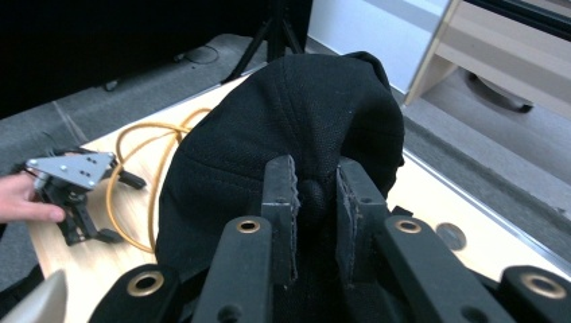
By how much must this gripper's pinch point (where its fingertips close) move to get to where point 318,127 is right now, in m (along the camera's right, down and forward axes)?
(0.004, -0.020, 0.001)

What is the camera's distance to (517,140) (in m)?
1.49

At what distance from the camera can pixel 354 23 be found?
1.55 meters

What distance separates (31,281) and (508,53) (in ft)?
5.23

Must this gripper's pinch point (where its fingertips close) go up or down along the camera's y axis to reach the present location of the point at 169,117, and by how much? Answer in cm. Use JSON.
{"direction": "up", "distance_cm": 9.8}

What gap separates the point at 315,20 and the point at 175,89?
91.2 cm

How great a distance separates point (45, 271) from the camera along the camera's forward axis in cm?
41.3

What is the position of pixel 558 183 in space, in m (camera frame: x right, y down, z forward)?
(1.248, 0.103, 1.329)

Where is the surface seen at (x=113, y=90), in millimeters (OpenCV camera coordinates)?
(-929, -382, 1579)

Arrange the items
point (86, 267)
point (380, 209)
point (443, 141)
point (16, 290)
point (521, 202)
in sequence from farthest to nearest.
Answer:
1. point (443, 141)
2. point (521, 202)
3. point (16, 290)
4. point (86, 267)
5. point (380, 209)

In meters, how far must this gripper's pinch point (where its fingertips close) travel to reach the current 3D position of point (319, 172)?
0.008

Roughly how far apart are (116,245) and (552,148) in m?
1.93

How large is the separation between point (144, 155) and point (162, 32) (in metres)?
1.16

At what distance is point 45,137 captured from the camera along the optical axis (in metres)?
1.35

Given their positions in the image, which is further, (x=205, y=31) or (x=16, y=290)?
(x=205, y=31)

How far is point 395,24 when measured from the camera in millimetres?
1395

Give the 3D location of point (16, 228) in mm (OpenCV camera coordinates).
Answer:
(-1022, 255, 1109)

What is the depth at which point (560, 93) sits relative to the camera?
1.10 metres

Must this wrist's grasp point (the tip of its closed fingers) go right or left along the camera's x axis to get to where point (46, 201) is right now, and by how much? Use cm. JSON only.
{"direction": "left", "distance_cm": 32.6}

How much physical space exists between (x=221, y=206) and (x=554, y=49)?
1.42 metres

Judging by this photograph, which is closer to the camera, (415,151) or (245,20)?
(415,151)

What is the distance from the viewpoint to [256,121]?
5.09 inches

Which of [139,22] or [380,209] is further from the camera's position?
[139,22]

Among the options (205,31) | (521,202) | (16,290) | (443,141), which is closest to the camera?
(16,290)

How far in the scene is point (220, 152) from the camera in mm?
124

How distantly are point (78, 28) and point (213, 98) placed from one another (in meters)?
0.97

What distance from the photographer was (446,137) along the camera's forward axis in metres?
1.47
